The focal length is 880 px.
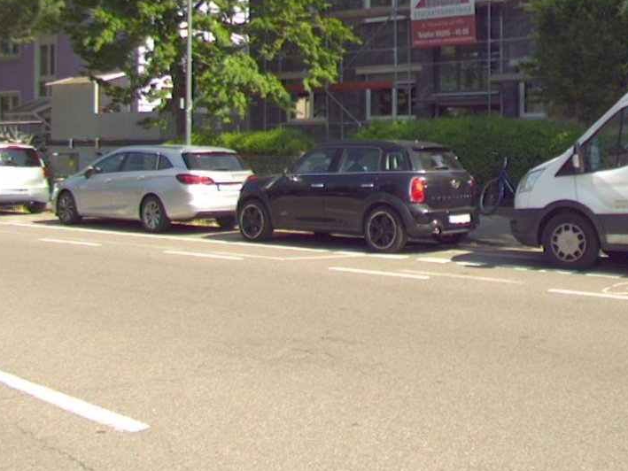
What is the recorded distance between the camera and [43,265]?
463 inches

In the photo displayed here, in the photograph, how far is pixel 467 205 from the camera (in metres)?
12.4

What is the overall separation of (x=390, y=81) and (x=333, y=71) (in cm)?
238

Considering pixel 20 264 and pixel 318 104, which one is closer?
pixel 20 264

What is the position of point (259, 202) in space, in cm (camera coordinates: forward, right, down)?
(1382, -80, -50)

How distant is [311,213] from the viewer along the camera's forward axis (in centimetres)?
1314

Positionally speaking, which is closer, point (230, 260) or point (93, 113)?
point (230, 260)

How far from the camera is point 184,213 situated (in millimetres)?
15072

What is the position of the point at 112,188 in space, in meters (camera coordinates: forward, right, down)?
(16.27, -3.48, -0.85)

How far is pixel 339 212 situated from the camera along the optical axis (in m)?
12.8

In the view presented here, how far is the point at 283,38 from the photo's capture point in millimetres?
22893

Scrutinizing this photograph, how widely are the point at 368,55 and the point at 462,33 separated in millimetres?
3955

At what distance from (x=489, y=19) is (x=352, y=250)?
1373 centimetres

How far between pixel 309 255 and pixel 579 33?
764 cm

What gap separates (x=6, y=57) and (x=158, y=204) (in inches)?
757

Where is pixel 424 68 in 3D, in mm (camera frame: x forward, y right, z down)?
(24365, 3118, -4535)

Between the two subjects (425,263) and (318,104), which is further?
(318,104)

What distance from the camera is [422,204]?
39.7 ft

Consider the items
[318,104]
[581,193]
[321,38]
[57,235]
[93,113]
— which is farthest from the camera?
[93,113]

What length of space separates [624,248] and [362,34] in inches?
672

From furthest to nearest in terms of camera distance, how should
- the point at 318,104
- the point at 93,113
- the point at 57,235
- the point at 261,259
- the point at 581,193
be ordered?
the point at 93,113 > the point at 318,104 > the point at 57,235 > the point at 261,259 > the point at 581,193

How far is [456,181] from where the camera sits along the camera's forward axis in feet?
40.6

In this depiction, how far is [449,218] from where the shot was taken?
12092 mm
